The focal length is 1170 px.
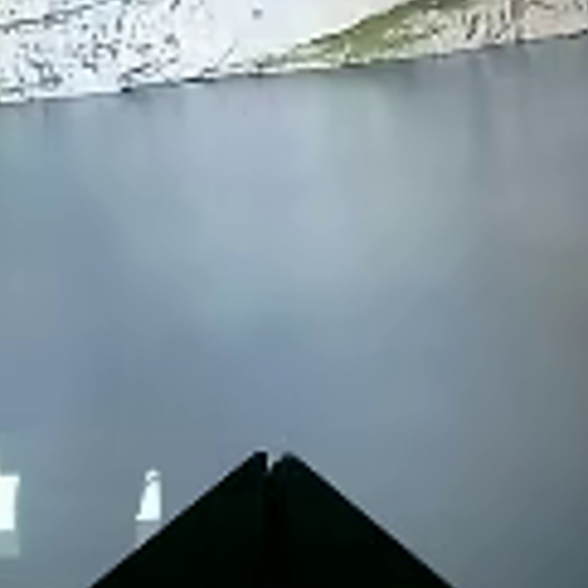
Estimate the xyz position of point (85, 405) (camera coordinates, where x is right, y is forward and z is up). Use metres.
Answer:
(-0.071, 0.393, -0.038)

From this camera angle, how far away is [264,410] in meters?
0.402

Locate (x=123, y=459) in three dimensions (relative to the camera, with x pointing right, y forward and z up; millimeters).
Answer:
(-57, 388, -55)

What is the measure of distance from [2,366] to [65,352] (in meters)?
0.021

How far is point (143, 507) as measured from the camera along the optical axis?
391 millimetres

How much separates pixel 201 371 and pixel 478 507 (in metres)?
0.108

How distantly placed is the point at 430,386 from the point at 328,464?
4.5cm

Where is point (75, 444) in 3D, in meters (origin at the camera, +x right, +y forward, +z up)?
(-0.072, 0.385, -0.050)

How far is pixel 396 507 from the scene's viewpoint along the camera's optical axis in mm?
405

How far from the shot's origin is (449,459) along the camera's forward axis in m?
0.410

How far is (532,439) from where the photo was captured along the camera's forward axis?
1.355 feet

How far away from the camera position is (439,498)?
40.9 centimetres

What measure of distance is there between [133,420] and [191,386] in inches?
0.90

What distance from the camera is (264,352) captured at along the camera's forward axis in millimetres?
404

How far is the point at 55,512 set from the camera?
15.09 inches

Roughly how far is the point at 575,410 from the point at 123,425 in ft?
0.520

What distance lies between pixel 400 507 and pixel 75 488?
0.366 ft

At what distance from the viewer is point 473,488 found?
16.20 inches
